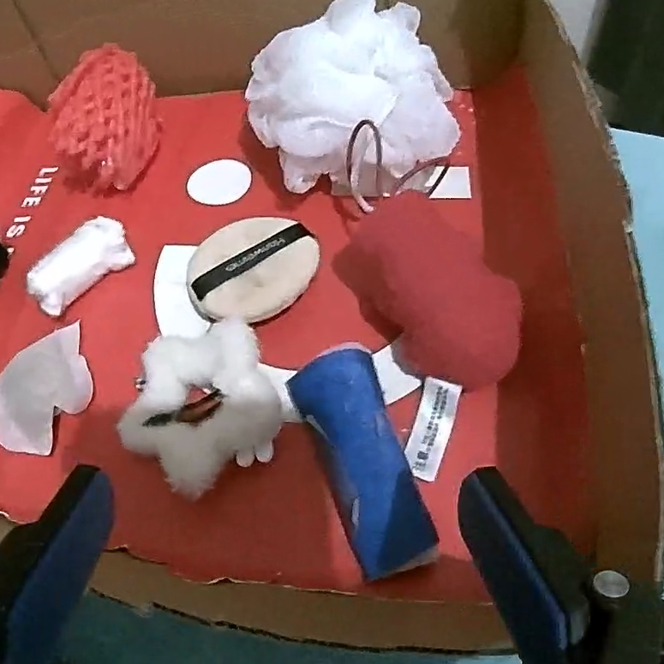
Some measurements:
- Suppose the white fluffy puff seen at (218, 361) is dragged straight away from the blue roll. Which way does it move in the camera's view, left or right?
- left
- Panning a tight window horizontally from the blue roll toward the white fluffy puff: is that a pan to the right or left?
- left
